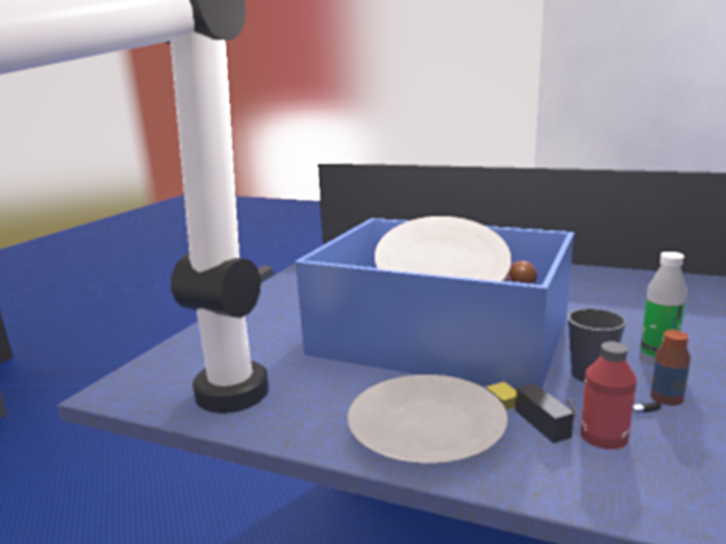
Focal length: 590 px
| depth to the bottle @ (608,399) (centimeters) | 70.2 |
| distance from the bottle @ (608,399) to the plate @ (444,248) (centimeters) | 42.0 |
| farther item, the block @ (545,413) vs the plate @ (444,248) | plate |
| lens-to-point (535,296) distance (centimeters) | 80.6 |
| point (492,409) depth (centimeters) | 79.3 |
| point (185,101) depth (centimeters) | 75.2 |
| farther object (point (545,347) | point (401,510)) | point (401,510) |
